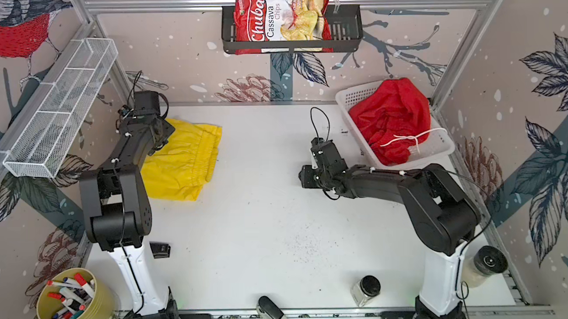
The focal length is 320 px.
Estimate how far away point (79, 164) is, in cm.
95.8
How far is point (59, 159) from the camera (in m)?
0.697
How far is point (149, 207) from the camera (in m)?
0.581
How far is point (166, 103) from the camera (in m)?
0.847
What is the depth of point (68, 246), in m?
0.878
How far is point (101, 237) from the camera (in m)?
0.524
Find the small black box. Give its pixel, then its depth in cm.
(162, 250), 84.3 cm
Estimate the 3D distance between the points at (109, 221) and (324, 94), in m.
0.945
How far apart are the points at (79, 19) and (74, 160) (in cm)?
42.8
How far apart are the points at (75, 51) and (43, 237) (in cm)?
49.7
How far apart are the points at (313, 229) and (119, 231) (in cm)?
55.4
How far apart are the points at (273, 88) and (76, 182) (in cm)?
74.1
